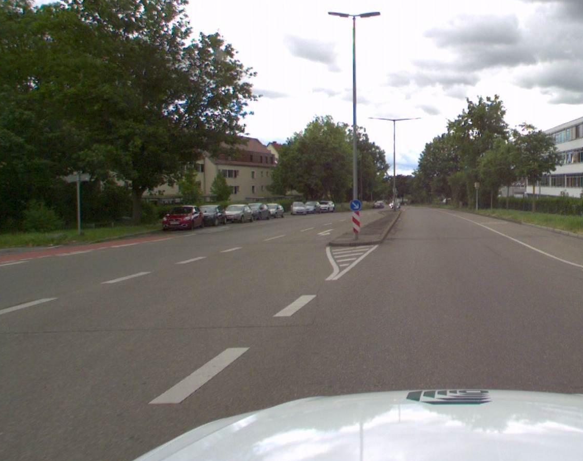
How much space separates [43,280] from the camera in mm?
12860

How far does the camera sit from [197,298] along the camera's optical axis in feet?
30.0

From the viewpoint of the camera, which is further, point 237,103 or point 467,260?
point 237,103

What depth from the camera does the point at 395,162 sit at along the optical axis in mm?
61076

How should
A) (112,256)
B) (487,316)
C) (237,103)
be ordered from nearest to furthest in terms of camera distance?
(487,316), (112,256), (237,103)

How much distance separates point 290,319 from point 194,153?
31154 mm

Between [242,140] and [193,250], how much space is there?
69.9ft

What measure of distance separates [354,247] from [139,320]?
9756 millimetres

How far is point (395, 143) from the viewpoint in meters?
60.8

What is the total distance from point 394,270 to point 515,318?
4882mm

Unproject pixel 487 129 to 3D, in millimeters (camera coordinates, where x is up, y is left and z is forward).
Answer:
(10320, -20308, 48602)

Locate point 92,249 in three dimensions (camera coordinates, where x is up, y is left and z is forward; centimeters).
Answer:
(-62, 672, 2137)

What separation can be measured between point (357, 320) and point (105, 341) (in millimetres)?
2890

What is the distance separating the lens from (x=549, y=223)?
21.4 meters

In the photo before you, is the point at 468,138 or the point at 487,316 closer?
the point at 487,316

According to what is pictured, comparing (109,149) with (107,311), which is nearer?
(107,311)

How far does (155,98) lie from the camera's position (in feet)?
112

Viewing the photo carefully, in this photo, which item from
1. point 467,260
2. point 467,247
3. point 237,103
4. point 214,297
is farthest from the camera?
point 237,103

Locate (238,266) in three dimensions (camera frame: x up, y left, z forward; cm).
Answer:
(-85, 110, 1336)

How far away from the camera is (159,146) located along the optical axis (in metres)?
33.2

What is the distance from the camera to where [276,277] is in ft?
36.3

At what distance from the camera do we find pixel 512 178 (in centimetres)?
3709

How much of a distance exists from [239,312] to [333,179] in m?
70.2
